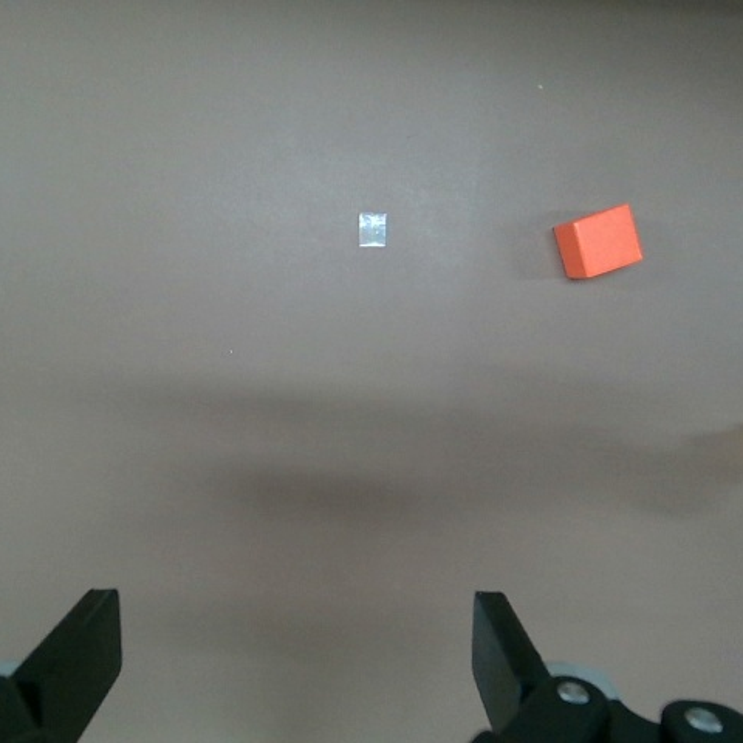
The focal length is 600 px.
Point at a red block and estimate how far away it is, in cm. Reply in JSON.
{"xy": [598, 243], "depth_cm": 50.3}
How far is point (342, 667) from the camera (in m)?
0.616
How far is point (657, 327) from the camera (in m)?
0.558
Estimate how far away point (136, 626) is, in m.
0.610
